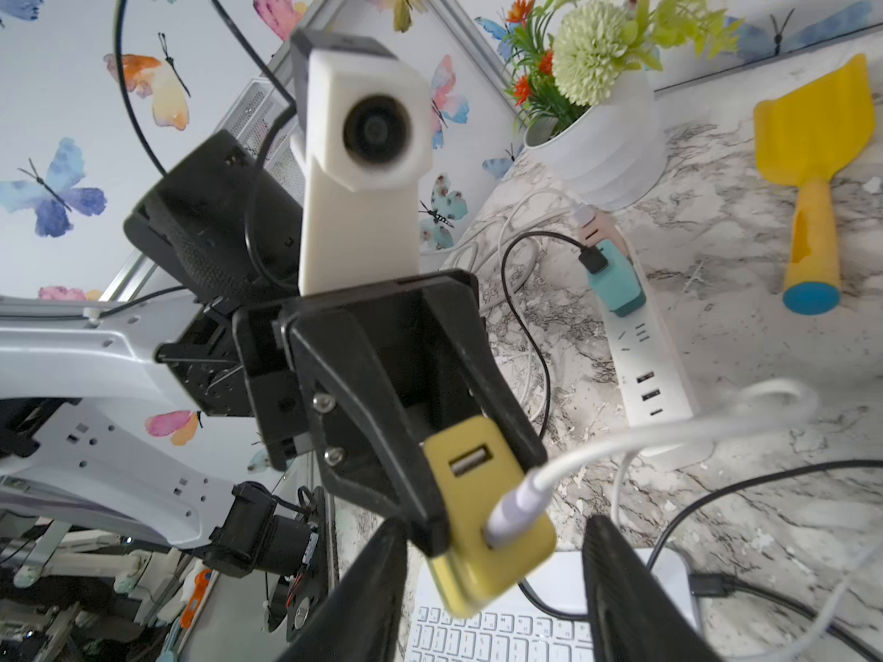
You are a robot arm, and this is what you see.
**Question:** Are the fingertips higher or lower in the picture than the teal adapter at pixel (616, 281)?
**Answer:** lower

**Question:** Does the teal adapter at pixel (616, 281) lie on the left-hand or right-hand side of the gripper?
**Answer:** right

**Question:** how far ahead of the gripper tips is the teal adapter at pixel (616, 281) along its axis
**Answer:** 20.4 centimetres

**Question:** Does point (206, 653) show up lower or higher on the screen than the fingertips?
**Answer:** lower

